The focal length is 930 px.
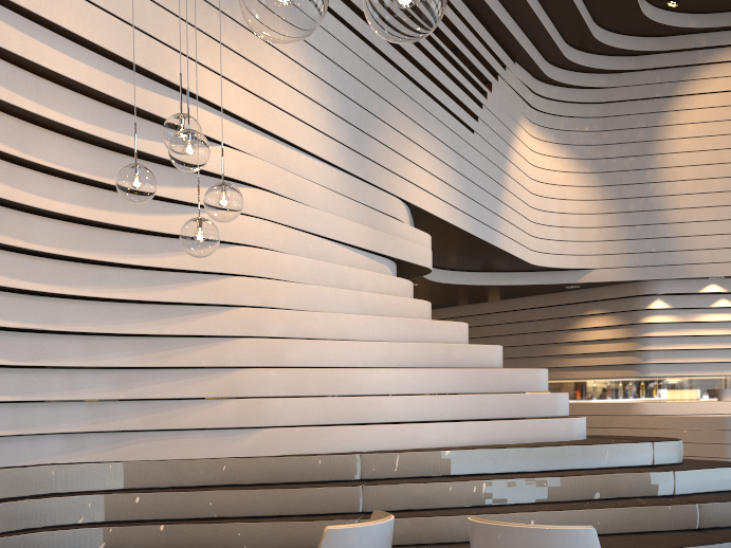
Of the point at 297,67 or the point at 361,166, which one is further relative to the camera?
the point at 361,166

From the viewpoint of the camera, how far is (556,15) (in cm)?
1154

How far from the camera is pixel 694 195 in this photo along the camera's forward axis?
41.7 feet

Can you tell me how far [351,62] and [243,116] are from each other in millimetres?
1773

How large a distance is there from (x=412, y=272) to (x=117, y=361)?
3861 mm

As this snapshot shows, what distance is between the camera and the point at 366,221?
23.7 ft

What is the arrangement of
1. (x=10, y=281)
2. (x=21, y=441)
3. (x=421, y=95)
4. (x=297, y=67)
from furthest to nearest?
(x=421, y=95), (x=297, y=67), (x=21, y=441), (x=10, y=281)

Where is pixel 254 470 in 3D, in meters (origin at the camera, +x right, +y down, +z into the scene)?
(-0.65, 1.15, 5.41)

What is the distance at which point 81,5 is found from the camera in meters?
4.31

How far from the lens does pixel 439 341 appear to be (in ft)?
22.4

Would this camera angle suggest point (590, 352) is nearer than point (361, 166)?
No

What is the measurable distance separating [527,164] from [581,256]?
1.52 metres

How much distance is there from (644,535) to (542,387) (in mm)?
1505

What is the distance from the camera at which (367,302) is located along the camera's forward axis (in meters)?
6.54

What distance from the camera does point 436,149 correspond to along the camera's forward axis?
29.1 feet

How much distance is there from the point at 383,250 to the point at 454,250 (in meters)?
3.64

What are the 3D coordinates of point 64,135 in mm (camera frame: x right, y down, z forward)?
(-1425, -650, 4460)

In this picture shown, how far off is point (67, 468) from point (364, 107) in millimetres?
3653

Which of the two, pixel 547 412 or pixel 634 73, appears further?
pixel 634 73

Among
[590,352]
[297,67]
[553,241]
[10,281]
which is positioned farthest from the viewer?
[590,352]

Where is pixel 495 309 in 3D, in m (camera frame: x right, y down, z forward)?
(2.04, 0.57, 14.98)

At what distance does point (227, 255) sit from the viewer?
17.9 ft

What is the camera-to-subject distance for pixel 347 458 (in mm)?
5608
